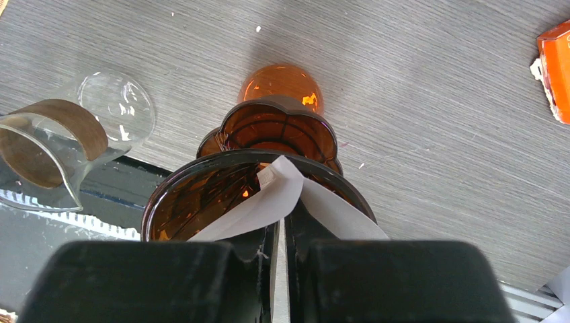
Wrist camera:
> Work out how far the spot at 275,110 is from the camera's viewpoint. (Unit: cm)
Close to 17.0 centimeters.
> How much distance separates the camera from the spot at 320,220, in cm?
Around 9.5 centimeters.
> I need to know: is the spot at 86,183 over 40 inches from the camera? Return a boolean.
false
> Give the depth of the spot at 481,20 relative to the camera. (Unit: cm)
26.4 centimeters or so.
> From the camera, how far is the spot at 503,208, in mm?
Close to 368 millimeters.
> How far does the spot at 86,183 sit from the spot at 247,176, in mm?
About 336 millimeters, straight-line.
